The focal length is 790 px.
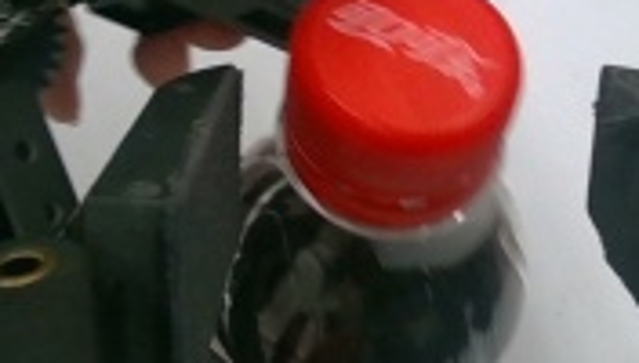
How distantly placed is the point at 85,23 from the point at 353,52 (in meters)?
0.276

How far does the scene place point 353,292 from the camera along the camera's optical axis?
4.21 inches

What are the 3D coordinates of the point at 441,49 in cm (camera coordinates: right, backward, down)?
(1.3, -8.5, -1.4)

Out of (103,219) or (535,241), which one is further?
(535,241)

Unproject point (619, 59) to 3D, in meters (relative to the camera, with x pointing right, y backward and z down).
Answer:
(0.131, -0.336, -0.053)

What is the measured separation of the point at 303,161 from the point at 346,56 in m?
0.014

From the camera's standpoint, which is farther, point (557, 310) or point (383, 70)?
point (557, 310)

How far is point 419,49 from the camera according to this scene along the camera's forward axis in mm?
84

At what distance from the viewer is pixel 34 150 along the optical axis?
10.0cm

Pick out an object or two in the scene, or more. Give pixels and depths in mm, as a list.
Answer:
- red cap [401, 88]: 82 mm

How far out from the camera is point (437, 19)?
3.40 inches

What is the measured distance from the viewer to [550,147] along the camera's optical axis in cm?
31.5

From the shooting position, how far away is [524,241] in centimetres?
29.6

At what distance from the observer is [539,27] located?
34.3 cm

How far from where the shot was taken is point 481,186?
0.311 feet

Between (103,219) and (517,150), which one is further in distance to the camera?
(517,150)

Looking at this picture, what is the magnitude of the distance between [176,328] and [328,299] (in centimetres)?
2.7

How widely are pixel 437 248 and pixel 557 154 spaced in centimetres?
22.7
